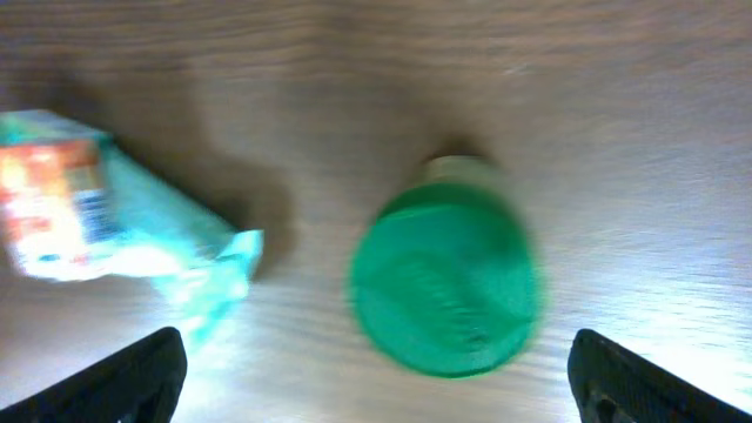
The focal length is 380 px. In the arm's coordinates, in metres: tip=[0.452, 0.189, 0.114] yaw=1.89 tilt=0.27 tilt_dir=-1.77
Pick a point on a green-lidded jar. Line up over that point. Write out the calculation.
Green-lidded jar: at (444, 280)
Spot straight below the gripper: (389, 304)
Offset right in the picture ≈ 0.016 m
Offset up in the picture ≈ 0.010 m
Picture right, in the arm's axes = (cos(yaw), sin(yaw)) = (cos(1.89), sin(1.89)) = (-0.314, 0.949)
Picture up, in the arm's axes = (-sin(yaw), cos(yaw)) = (-0.949, -0.314)
Move = offset right × picture right + offset up × picture up = 0.016 × (-0.314, 0.949) + 0.010 × (-0.949, -0.314) = (-0.015, 0.012) m
Goal = tip + move = (0.452, 0.189) + (-0.015, 0.012) = (0.437, 0.201) m
Distance to move = √((-0.015)² + 0.012²) = 0.019 m
Already lined up (within 0.02 m)? 0.019 < 0.02, so yes
